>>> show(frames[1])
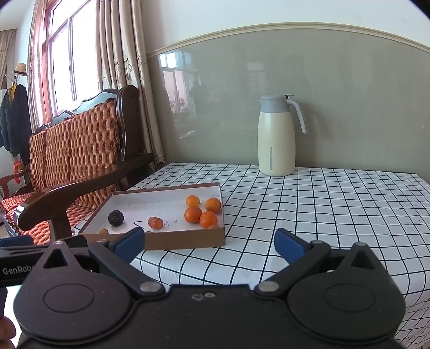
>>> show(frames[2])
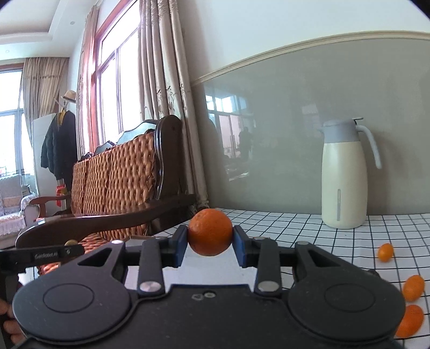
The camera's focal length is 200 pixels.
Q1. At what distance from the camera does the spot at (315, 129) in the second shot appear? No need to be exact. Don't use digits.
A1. Fifty-five centimetres

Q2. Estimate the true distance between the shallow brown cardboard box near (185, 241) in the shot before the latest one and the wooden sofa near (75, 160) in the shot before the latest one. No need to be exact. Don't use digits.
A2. Ninety-seven centimetres

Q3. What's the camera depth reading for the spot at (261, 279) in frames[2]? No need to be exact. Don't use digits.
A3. Six centimetres

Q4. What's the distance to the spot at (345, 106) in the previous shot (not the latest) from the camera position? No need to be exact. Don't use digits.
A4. Fifty-eight centimetres

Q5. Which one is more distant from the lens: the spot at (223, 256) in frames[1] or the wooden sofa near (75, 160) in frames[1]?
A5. The wooden sofa near (75, 160) in frames[1]

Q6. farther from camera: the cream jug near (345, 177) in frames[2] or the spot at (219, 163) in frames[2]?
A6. The spot at (219, 163) in frames[2]

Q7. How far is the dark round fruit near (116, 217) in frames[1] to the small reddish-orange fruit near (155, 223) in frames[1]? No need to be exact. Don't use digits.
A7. Twelve centimetres

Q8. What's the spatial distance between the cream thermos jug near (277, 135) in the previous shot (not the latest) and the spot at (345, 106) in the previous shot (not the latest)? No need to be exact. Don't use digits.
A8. Thirty-two centimetres

